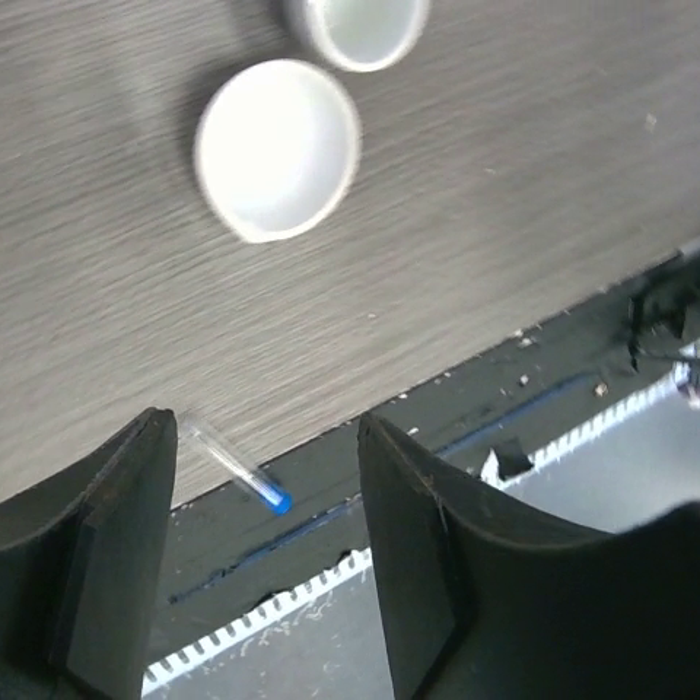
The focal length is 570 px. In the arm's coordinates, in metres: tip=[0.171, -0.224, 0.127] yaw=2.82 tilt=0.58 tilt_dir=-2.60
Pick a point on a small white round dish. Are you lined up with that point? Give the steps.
Small white round dish: at (279, 137)
Spot straight below the gripper: (161, 288)
Error right in the image ≈ 0.048 m
Error up in the image ≈ 0.060 m
Image right, in the arm's axes = (cos(yaw), sin(yaw)) = (cos(2.82), sin(2.82)) = (-0.949, 0.316)
Image up, in the arm's axes = (-sin(yaw), cos(yaw)) = (-0.316, -0.949)
Move = error right × image right + error up × image up = 0.048 × (-0.949, 0.316) + 0.060 × (-0.316, -0.949) = (-0.065, -0.042) m
Target = tip + move = (0.171, -0.224) + (-0.065, -0.042) = (0.106, -0.266) m
Length of the move = √((-0.065)² + (-0.042)²) = 0.077 m
Lined up (within 0.02 m)? 0.077 ≥ 0.02, so no
